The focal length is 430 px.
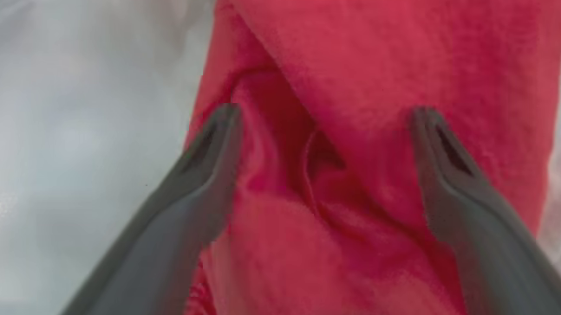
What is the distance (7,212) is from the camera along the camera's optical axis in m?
0.150

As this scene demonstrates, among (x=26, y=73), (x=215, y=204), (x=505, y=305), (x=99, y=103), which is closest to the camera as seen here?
(x=505, y=305)

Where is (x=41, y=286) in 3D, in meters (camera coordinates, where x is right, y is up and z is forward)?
(-0.083, -0.045, 0.159)

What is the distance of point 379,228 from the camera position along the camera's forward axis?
108mm

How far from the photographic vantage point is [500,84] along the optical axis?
9.1cm

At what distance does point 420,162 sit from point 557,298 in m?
0.038

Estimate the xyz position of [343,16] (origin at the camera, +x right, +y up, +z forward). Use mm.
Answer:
(14, 32, 92)

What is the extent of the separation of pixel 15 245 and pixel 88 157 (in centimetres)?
3.7

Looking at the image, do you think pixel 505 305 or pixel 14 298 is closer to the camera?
pixel 505 305

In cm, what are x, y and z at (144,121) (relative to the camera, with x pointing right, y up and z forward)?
(-5.2, 1.4, 16.6)

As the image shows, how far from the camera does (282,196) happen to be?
10.4 centimetres

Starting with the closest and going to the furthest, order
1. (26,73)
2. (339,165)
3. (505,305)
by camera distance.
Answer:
(505,305)
(339,165)
(26,73)

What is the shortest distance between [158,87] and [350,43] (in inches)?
3.80

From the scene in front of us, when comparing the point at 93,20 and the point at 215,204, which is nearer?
the point at 215,204

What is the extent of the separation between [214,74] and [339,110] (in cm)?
3.4

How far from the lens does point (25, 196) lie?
15.2 centimetres

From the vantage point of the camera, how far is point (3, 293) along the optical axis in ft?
0.507

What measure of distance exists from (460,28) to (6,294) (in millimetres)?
167

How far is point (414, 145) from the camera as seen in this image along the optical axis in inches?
3.72

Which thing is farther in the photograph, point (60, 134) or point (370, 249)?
point (60, 134)

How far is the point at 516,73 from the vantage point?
89 millimetres

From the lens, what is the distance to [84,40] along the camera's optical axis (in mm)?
138

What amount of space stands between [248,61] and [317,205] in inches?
1.57
